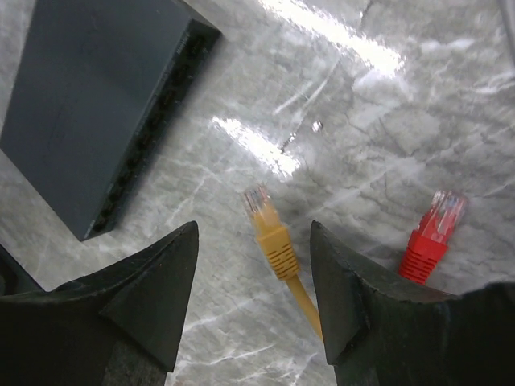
Q1. Is a left pan the correct fix for the red plug located at (426, 249) being off-centre?
A1. no

Q2. If the yellow plug located at (272, 236) rolls and bumps the red plug located at (426, 249), does the red plug located at (426, 249) get pushed right or left as the camera sees it?
A2. right

